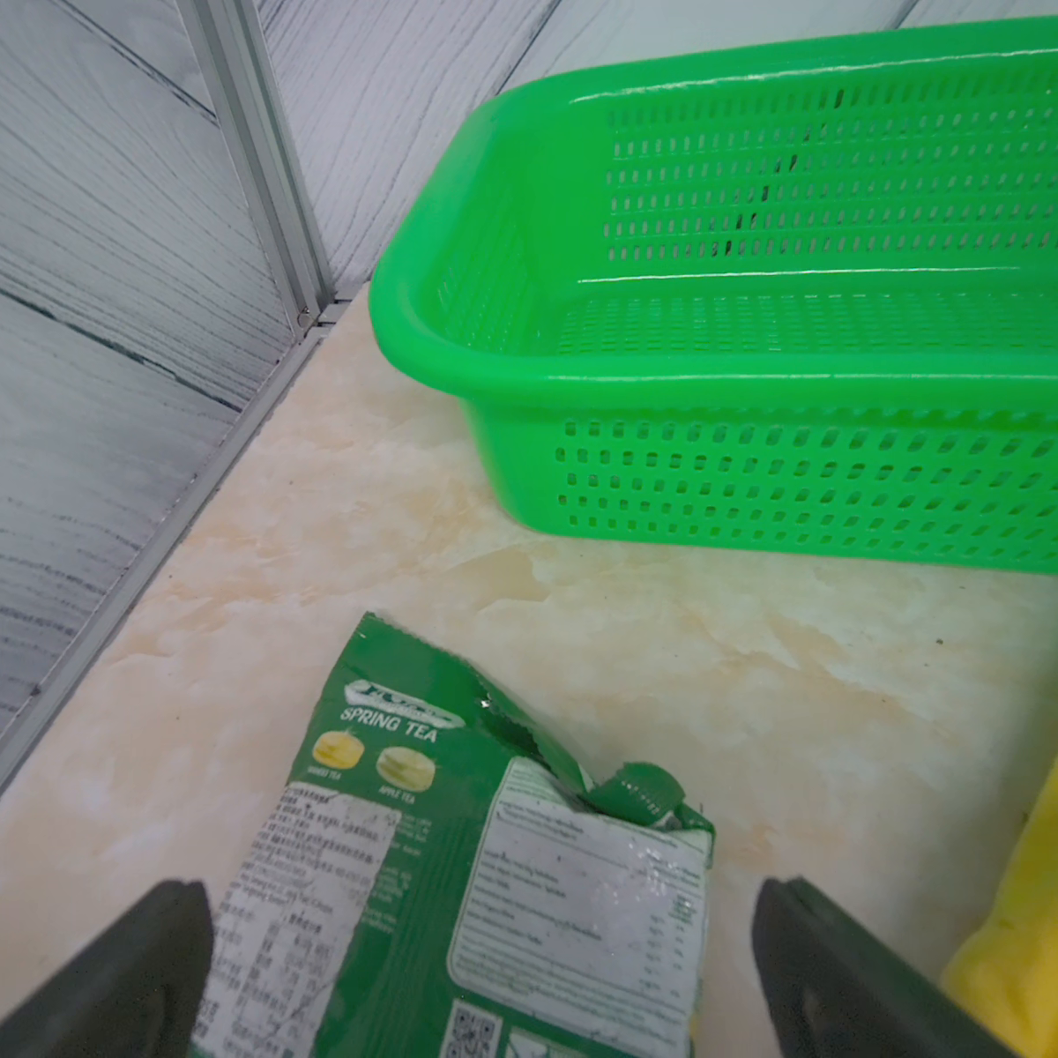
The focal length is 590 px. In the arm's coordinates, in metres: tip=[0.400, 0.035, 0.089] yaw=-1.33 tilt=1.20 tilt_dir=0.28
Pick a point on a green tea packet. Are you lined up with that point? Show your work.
Green tea packet: at (421, 825)
Where the gripper would land if lowered straight down: (476, 947)
Offset right in the picture ≈ -0.013 m
Offset up in the picture ≈ 0.026 m
Picture right, in the arm's axes = (cos(yaw), sin(yaw)) = (cos(-1.33), sin(-1.33)) = (0.238, -0.971)
Picture up, in the arm's axes = (-sin(yaw), cos(yaw)) = (0.971, 0.238)
Move = offset right × picture right + offset up × picture up = -0.013 × (0.238, -0.971) + 0.026 × (0.971, 0.238) = (0.022, 0.019) m
New position = tip + move = (0.400, 0.035) + (0.022, 0.019) = (0.422, 0.054) m
Distance to move = √(0.022² + 0.019²) = 0.029 m
Lined up (within 0.02 m)? 0.029 ≥ 0.02, so no
